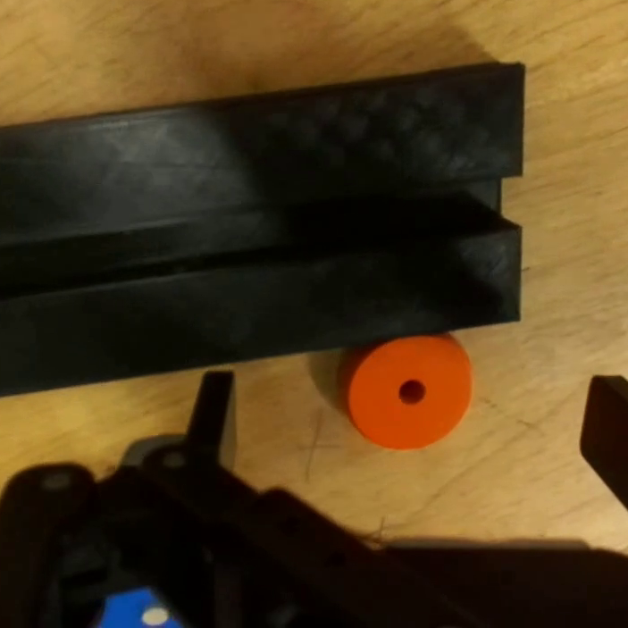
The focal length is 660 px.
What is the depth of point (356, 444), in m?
0.194
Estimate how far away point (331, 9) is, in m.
0.151
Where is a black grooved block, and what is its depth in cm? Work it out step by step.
Pixel: (22, 184)
Edge pixels: (178, 106), (193, 218)
Size in pixels = sqrt((193 - 178)^2 + (218 - 106)^2) = 113 px
True size ≈ 2.4 cm
Distance = focal length * true size / size in pixels = 660 * 2.4 / 113 = 14.0 cm
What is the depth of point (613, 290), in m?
0.184
